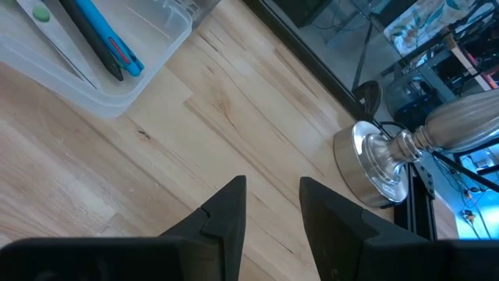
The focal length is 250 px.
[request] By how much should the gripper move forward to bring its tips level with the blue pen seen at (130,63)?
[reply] 0.122 meters.
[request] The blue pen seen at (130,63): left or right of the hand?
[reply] Left.
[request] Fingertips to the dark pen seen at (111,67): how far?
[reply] 0.177 meters.
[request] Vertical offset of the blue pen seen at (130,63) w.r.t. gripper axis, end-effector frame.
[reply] Up: 0.044 meters.
